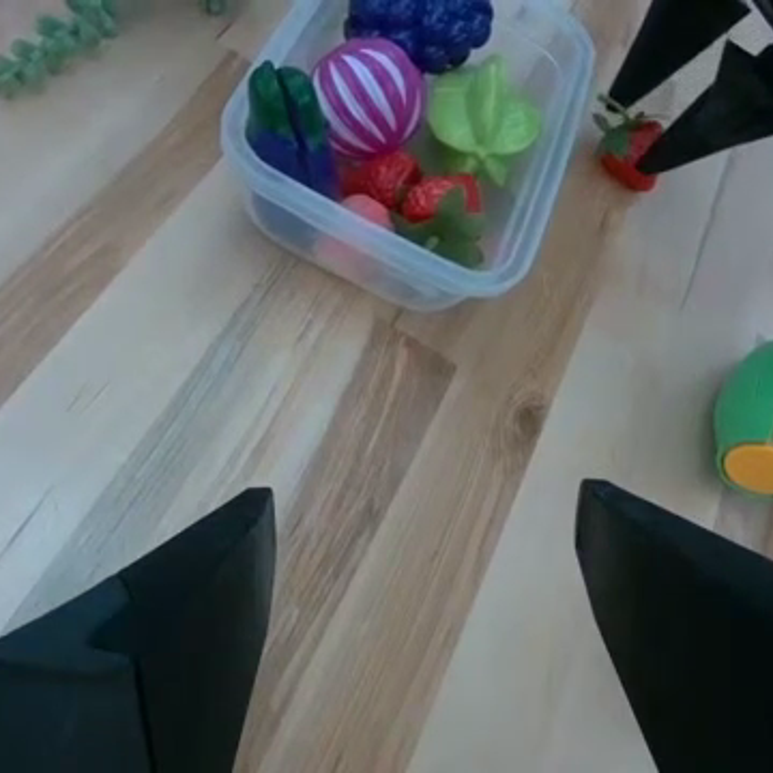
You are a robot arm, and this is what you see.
To move the view from the red strawberry at column 426, row 194 over to the beaded green sprig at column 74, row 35, should the camera pan right or left? left
If a wiper moved leftward across the whole photo, which would it pass later, the red strawberry at column 426, row 194 or the beaded green sprig? the beaded green sprig
